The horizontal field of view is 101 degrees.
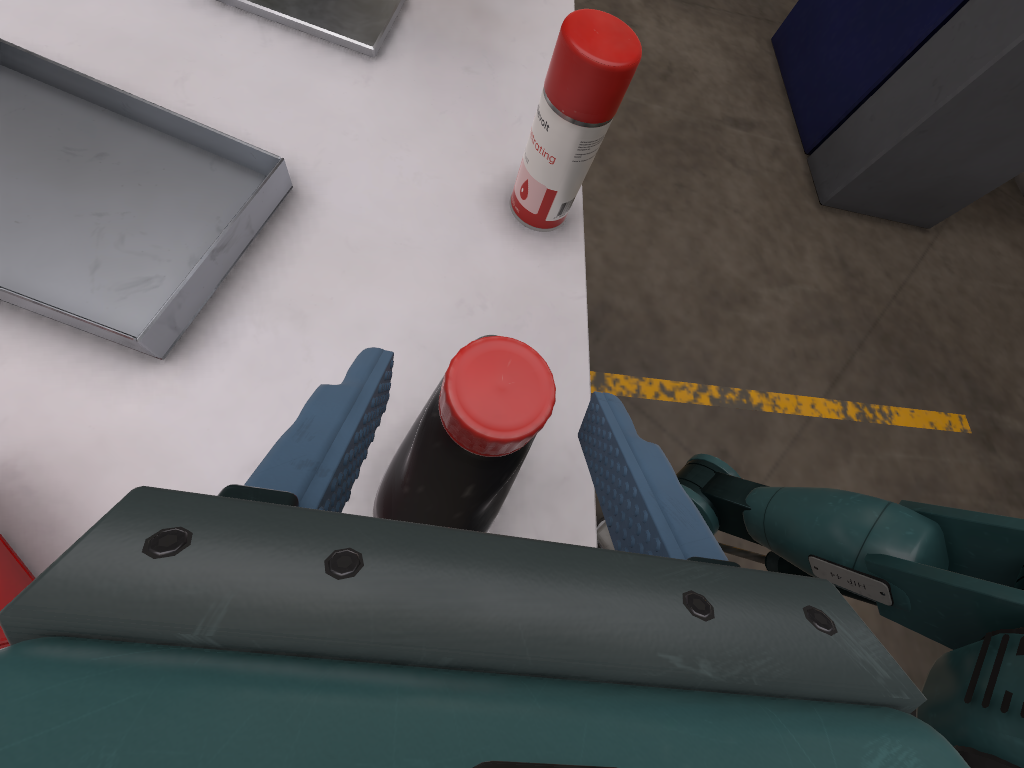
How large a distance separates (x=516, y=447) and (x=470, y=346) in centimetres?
3.9

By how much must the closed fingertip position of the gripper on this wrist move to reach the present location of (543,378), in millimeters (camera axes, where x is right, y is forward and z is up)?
(18, -5, 6)

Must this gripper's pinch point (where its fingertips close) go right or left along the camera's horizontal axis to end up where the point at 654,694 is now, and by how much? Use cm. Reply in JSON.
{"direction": "right", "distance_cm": 2.4}

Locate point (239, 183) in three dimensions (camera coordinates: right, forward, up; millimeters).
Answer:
(-255, 398, 187)

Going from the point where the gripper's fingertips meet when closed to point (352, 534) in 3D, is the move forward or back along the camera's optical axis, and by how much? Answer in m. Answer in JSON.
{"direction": "back", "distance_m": 0.093}

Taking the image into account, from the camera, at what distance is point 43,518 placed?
0.927ft

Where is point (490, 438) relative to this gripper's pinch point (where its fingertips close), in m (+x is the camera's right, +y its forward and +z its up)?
(0.000, -0.017, -0.013)

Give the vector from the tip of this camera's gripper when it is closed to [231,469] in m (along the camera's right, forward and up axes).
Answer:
(-0.202, 0.165, -0.060)

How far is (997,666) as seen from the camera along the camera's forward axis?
317 millimetres

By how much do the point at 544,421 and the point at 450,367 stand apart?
0.118 ft

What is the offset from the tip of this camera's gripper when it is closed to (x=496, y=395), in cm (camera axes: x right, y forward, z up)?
(0.2, -1.2, 0.0)

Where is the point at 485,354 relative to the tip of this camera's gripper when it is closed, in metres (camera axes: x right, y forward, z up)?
(-0.002, -0.007, 0.014)

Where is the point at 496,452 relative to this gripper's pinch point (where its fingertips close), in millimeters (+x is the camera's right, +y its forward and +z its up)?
(2, -4, -20)

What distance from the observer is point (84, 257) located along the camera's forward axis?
0.34m

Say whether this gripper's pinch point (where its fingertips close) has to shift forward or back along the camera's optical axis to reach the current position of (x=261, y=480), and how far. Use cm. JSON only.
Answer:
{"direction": "back", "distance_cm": 7.3}

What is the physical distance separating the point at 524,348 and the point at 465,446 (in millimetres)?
41

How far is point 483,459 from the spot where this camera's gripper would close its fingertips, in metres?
0.03

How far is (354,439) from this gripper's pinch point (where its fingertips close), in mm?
60

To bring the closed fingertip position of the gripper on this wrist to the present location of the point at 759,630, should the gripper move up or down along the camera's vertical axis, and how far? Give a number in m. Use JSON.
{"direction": "down", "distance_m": 0.031}

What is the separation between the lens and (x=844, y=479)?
4.443 ft
